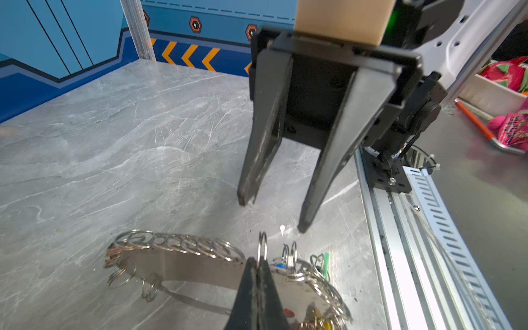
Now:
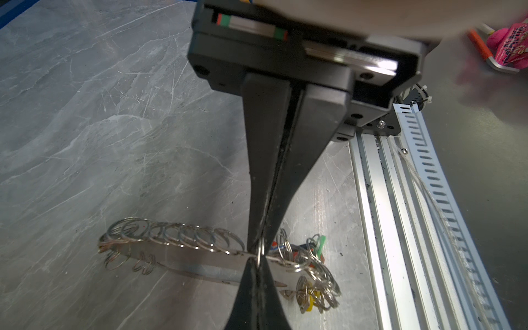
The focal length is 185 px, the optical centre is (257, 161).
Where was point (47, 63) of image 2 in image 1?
[120, 104]
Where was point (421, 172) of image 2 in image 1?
[435, 230]
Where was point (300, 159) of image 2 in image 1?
moved
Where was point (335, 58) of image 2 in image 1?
moved
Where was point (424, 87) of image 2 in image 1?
[431, 156]
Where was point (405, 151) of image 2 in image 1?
[417, 208]
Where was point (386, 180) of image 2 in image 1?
[400, 234]
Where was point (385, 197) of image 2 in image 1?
[400, 251]
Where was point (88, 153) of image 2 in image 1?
[135, 171]
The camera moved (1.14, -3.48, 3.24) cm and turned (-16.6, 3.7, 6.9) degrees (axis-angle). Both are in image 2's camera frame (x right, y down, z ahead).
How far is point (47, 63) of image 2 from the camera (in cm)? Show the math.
Match in image 1: (120, 104)
Lens distortion: small, but non-square pixels can throw off triangulation
Depth ≈ 34.1 cm
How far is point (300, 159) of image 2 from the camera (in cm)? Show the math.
Match in image 1: it moved, so can't triangulate
Depth ≈ 8.1 cm
